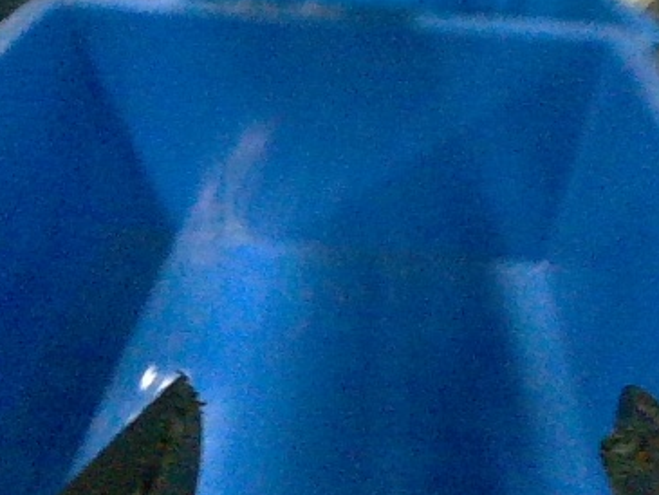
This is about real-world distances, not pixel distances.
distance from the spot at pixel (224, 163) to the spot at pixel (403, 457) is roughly 22 centimeters
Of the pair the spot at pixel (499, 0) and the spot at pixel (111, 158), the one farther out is the spot at pixel (499, 0).
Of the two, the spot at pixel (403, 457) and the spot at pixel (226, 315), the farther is the spot at pixel (226, 315).
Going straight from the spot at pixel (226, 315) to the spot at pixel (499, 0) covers 54 centimeters.
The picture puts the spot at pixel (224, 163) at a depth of 48 centimeters.
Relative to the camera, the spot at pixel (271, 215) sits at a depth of 50 centimeters.
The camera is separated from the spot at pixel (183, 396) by 10 centimeters.
